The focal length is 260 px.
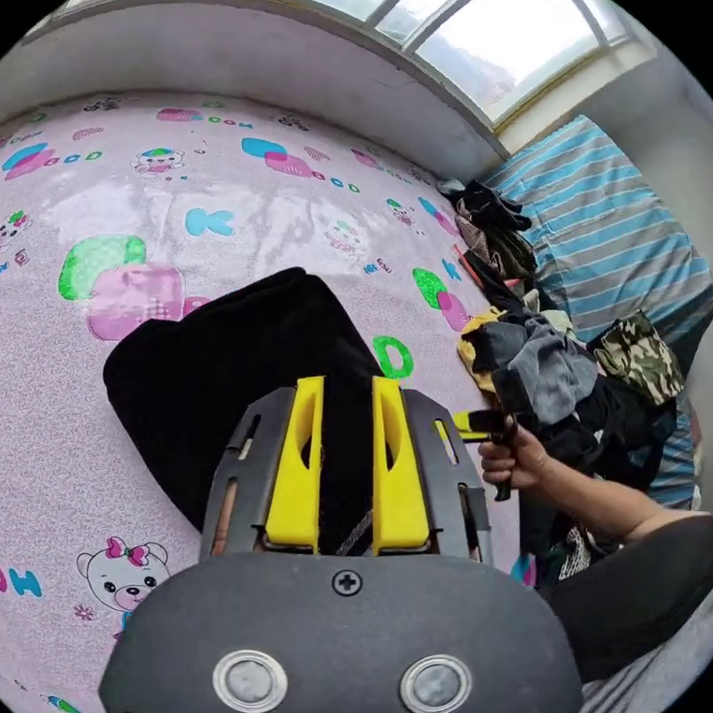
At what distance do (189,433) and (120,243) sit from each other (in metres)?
0.38

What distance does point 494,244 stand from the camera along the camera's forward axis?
3.803ft

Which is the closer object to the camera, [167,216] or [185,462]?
[185,462]

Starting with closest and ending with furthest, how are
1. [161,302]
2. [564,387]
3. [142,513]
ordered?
[142,513] < [161,302] < [564,387]

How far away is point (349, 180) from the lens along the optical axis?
2.805 ft

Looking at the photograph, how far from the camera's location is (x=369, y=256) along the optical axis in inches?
26.95

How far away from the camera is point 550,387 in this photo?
707mm

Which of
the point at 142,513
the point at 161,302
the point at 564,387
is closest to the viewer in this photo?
the point at 142,513

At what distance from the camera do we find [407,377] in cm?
56.5

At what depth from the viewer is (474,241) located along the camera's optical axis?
1187mm

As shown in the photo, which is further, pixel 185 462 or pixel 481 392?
pixel 481 392

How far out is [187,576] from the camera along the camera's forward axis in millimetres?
38

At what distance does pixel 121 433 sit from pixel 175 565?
181mm

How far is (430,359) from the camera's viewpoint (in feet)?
2.09

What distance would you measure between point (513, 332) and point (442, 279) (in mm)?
292

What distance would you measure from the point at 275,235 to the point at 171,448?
473 millimetres

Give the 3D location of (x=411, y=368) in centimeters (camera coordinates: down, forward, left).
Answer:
(2.5, 58.3, -12.4)

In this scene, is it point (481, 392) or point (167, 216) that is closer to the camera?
point (167, 216)

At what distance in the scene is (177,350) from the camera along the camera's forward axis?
287mm

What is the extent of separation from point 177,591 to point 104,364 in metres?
0.35

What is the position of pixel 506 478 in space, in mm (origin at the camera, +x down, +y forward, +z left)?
(164, 307, -212)

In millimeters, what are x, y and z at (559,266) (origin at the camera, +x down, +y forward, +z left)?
(-544, 1228, -1171)

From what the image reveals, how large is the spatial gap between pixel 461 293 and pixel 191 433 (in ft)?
3.02
